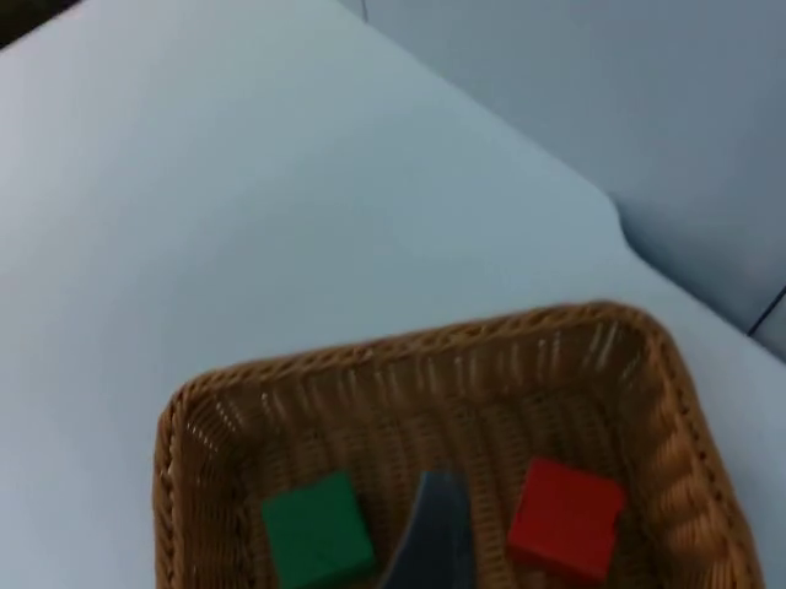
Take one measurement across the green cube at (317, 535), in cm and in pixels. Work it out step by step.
Physical span ≈ 4.9 cm
Edge pixels: (272, 552), (363, 520)
Span in the image = √((363 − 272)² + (552 − 520)²) = 96 px
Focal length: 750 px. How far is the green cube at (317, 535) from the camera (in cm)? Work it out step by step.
Distance from the camera = focal length × physical span / span in the image = 750 × 4.9 / 96 = 38.3 cm
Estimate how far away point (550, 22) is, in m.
0.471
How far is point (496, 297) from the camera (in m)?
0.511
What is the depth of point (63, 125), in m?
0.616
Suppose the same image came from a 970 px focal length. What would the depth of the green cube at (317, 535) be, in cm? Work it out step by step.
Distance from the camera = focal length × physical span / span in the image = 970 × 4.9 / 96 = 49.5 cm
